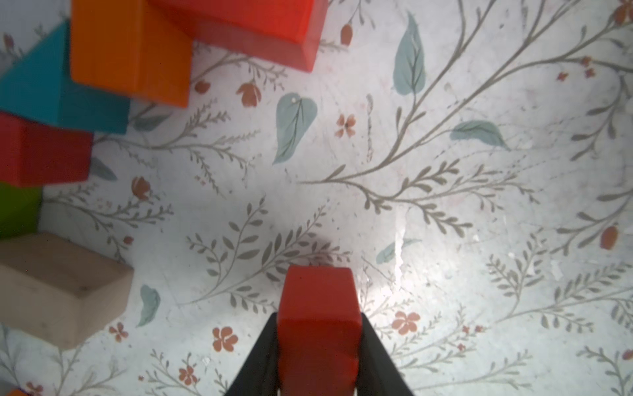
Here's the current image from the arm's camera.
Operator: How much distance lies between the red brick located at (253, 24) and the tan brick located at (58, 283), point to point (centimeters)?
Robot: Roughly 14.1 cm
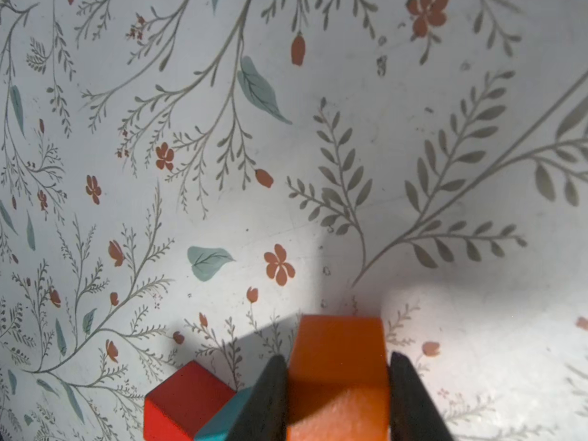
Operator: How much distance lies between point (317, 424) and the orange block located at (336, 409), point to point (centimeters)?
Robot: Roughly 0.6 cm
